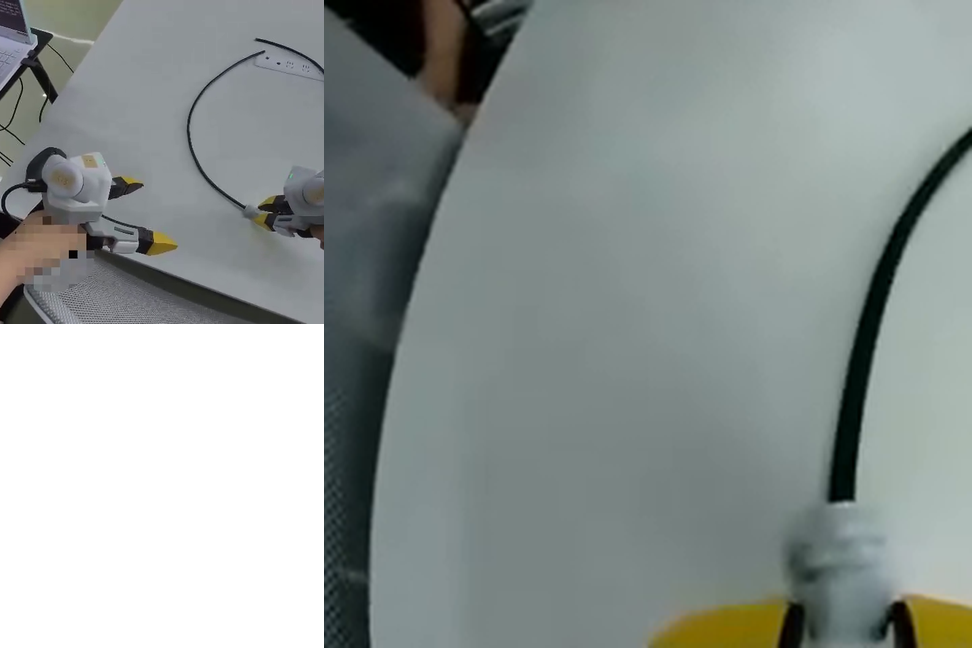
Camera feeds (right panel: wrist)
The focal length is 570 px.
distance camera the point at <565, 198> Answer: 24.2 cm
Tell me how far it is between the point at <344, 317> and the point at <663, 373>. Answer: 17.3 cm
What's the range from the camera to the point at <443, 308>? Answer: 22.8 cm
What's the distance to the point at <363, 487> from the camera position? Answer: 22.2 cm
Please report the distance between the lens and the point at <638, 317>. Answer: 19.0 cm
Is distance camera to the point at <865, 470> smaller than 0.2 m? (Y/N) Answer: Y
